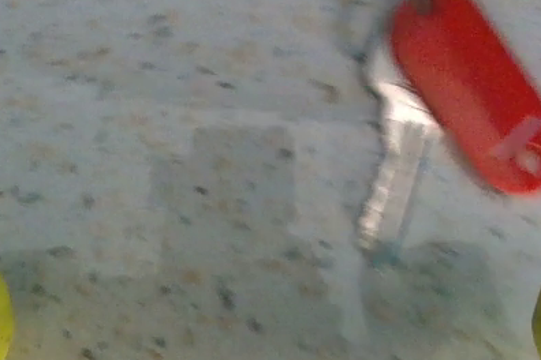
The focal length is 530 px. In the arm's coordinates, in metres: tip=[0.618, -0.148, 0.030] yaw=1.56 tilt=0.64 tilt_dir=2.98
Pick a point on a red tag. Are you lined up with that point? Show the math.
Red tag: pixel (459, 66)
Going straight down, the gripper lands at: (264, 290)
Error right in the image: about 0.039 m
Error up in the image: about 0.044 m
Image right, in the arm's axes = (cos(yaw), sin(yaw)) = (cos(1.56), sin(1.56)) = (0.011, 1.000)
Image up, in the arm's axes = (-sin(yaw), cos(yaw)) = (-1.000, 0.011)
Move = error right * image right + error up * image up = 0.039 * (0.011, 1.000) + 0.044 * (-1.000, 0.011) = (-0.044, 0.039) m
Goal = tip + move = (0.618, -0.148) + (-0.044, 0.039) = (0.574, -0.109) m
Length of the move = sqrt((-0.044)^2 + 0.039^2) = 0.059 m
Lined up (within 0.02 m)? 0.059 >= 0.02, so no
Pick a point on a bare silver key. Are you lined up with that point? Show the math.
Bare silver key: pixel (407, 124)
Going straight down, the gripper lands at: (264, 290)
Error right in the image: about 0.030 m
Error up in the image: about 0.033 m
Image right, in the arm's axes = (cos(yaw), sin(yaw)) = (cos(1.56), sin(1.56)) = (0.011, 1.000)
Image up, in the arm's axes = (-sin(yaw), cos(yaw)) = (-1.000, 0.011)
Move = error right * image right + error up * image up = 0.030 * (0.011, 1.000) + 0.033 * (-1.000, 0.011) = (-0.033, 0.030) m
Goal = tip + move = (0.618, -0.148) + (-0.033, 0.030) = (0.585, -0.118) m
Length of the move = sqrt((-0.033)^2 + 0.030^2) = 0.045 m
Lined up (within 0.02 m)? 0.045 >= 0.02, so no
